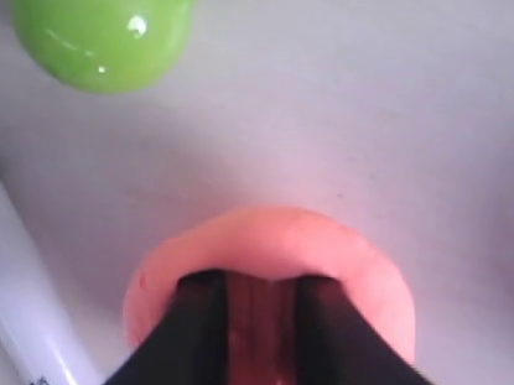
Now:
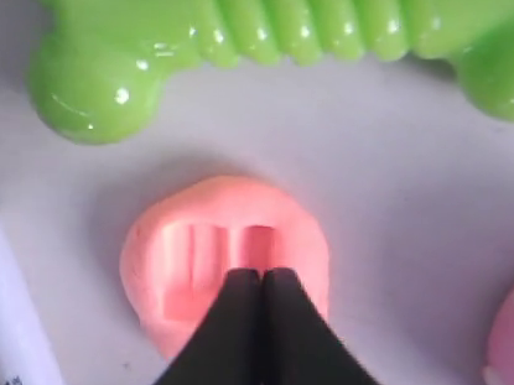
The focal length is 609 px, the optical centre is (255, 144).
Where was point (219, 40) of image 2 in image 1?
out of view
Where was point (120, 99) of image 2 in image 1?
[136, 31]
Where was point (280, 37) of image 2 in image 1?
out of view
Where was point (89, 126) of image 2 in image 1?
[100, 69]
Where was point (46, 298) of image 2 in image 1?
[71, 280]
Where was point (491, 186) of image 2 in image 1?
out of view
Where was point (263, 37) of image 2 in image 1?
out of view
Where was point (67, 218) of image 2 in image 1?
[88, 185]
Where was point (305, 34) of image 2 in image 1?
out of view
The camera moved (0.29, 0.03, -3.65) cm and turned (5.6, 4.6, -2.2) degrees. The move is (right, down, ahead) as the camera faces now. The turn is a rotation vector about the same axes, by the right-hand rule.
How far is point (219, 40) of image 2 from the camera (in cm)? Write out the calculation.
Match in image 1: out of view, so can't triangulate
Estimated depth ≈ 14.0 cm
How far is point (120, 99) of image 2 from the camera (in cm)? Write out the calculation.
Match in image 1: (136, 31)
Lens distortion: small
Without the rotation = (136, 31) rotated by (-5.6, -4.6, 2.2) degrees = (90, 85)
Shift in x = 90 − 120 = -30 px
Pixels from centre = 90 − 255 = -165 px
Depth = (focal length × move right − pixels from centre × move ahead) ÷ shift = (609 × 0.29 − (-165) × (-3.65)) ÷ (-30) = (176.61 − 602.25) ÷ (-30) = -425.64 ÷ (-30) = 14.2 cm
